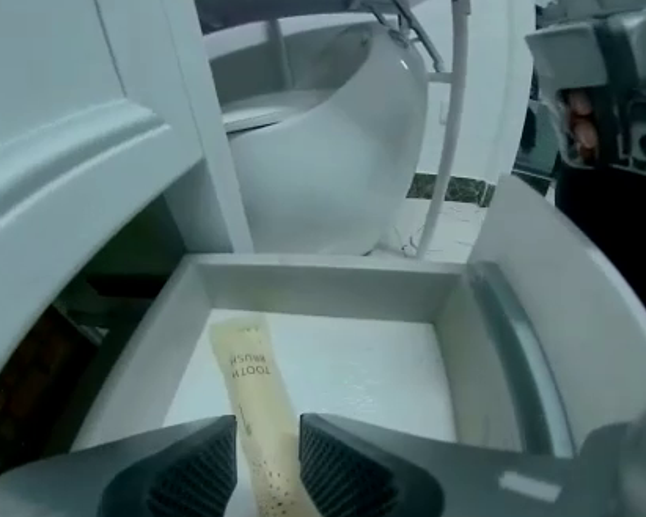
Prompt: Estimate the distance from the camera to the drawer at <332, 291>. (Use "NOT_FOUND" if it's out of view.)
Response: Somewhere near 19.2 centimetres.

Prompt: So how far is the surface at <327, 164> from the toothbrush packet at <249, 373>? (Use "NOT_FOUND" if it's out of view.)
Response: It's about 45.1 centimetres.

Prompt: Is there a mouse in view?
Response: no

